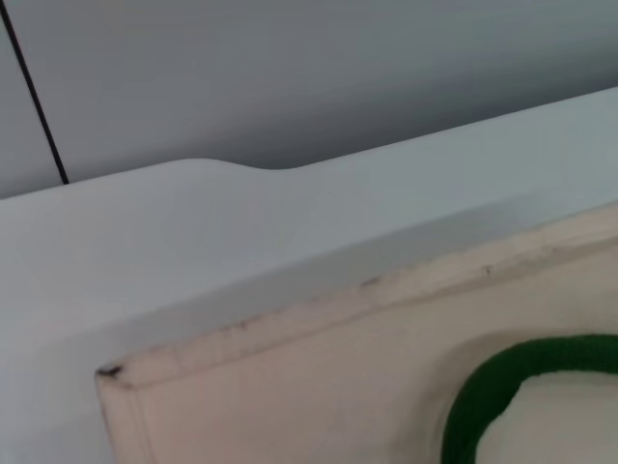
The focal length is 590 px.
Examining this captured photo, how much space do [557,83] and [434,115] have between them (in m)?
0.095

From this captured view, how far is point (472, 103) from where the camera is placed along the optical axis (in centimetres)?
38.7

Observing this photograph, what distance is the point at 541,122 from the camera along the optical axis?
1.183 ft

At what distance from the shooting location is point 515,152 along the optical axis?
0.345 metres

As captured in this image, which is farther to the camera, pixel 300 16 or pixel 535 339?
pixel 300 16

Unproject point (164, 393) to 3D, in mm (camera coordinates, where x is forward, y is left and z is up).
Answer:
(206, 48, -55)

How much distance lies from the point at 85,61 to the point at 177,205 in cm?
7.9

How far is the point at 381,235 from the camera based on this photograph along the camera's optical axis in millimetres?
303

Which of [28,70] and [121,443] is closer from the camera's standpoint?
[121,443]

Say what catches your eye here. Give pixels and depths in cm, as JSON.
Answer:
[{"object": "handle", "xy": [502, 388], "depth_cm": 21.6}]

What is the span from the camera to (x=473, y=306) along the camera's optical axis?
9.08 inches

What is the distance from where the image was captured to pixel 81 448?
235 millimetres

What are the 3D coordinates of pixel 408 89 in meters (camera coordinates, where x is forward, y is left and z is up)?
(0.353, -0.064, 0.087)

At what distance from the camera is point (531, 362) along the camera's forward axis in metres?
0.219

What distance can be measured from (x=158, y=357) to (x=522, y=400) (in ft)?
0.440

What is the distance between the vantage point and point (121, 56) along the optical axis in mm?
264

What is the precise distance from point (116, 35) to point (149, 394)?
152 millimetres

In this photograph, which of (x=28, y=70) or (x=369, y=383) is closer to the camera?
(x=369, y=383)
